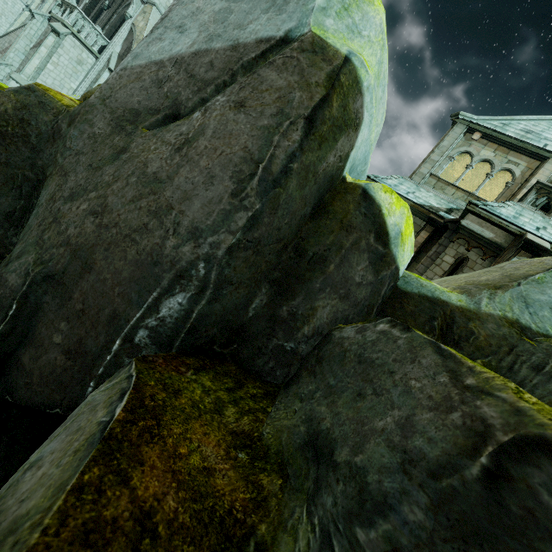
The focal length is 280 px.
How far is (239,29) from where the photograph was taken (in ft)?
6.99

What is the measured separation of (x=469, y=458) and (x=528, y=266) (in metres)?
2.82

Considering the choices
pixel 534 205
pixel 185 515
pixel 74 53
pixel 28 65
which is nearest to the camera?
pixel 185 515

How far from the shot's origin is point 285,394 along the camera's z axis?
67.5 inches

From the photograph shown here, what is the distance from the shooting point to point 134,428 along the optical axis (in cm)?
93

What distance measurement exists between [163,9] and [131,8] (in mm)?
2611

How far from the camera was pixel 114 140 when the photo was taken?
211 cm

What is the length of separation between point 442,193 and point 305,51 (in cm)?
1495

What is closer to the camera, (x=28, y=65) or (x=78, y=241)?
(x=78, y=241)

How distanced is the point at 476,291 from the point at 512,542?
2.29m

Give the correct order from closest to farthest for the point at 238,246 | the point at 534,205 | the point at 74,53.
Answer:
the point at 238,246 < the point at 534,205 < the point at 74,53

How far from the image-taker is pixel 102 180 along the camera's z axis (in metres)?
1.94

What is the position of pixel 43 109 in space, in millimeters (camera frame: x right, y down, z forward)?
(-1999, -1435, 2373)

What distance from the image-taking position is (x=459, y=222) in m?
10.3

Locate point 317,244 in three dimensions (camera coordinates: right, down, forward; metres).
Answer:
(0.32, -0.24, 2.09)

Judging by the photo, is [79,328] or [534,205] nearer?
[79,328]

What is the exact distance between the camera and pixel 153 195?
177 centimetres

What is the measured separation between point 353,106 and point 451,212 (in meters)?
13.4

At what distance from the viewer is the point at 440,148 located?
14.4m

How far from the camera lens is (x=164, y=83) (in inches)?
87.9

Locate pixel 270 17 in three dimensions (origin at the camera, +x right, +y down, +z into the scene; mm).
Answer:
(-42, -1934, 2066)

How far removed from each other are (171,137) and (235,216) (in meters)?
0.84
